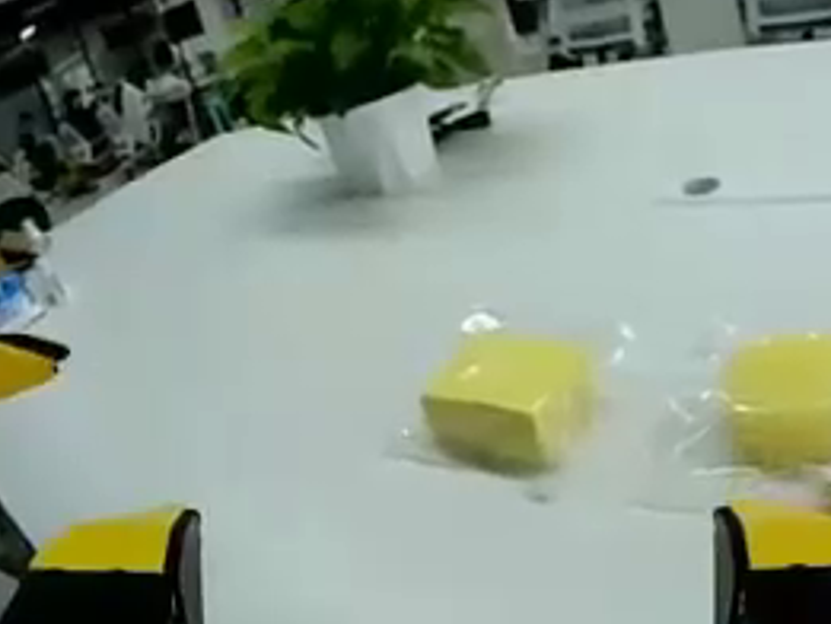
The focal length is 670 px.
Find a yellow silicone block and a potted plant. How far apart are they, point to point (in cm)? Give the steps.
Yellow silicone block: at (511, 399), depth ≈ 36.8 cm
Potted plant: at (348, 55), depth ≈ 79.1 cm
Gap across the image ≈ 34.2 cm
Depth gap = 79.1 - 36.8 = 42.3 cm
Distance = √(gap across the image² + depth gap²) = √(34.2² + 42.3²) = 54.4 cm
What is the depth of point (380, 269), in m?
0.699
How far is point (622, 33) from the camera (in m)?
3.363
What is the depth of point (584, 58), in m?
3.580
